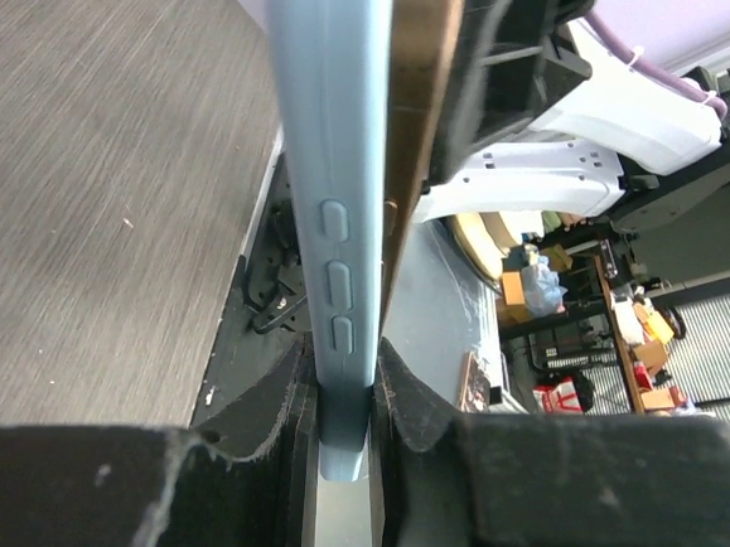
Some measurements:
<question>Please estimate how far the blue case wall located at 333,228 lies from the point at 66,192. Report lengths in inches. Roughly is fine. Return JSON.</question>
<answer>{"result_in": 12}</answer>
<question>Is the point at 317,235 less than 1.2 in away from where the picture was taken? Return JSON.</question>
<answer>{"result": false}</answer>
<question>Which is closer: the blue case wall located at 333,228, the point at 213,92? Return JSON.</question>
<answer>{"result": "blue case wall located at 333,228"}</answer>
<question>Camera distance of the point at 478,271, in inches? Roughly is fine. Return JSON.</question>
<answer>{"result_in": 35}</answer>
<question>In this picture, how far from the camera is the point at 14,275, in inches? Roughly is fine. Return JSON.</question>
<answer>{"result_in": 11}</answer>
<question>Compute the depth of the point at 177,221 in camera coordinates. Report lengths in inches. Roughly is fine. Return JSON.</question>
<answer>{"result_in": 15}</answer>
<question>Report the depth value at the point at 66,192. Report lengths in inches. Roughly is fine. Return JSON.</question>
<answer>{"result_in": 12}</answer>
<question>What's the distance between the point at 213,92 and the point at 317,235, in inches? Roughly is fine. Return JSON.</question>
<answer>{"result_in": 18}</answer>
